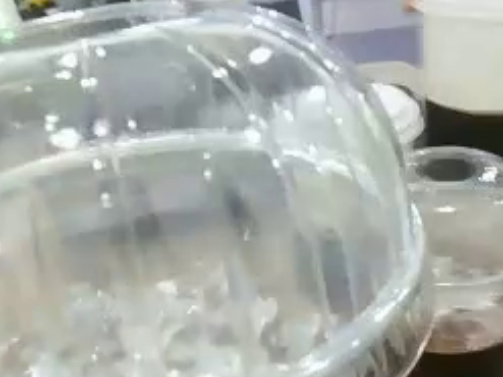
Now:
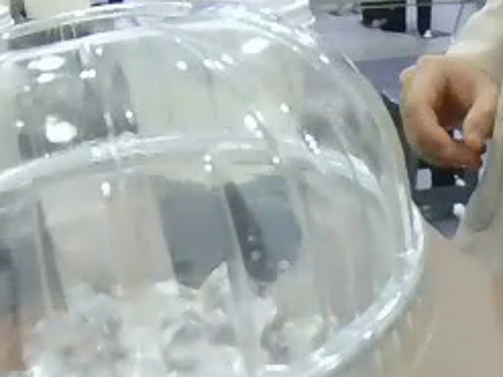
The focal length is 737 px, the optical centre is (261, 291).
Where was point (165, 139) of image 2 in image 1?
moved
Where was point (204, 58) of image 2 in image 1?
moved
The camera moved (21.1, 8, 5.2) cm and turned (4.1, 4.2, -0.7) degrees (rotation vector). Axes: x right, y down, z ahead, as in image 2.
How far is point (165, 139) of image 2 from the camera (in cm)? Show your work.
Match in image 1: it moved, so can't triangulate
Depth ≈ 8.9 cm
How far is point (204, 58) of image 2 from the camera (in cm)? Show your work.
Match in image 1: it moved, so can't triangulate
Depth ≈ 9.3 cm
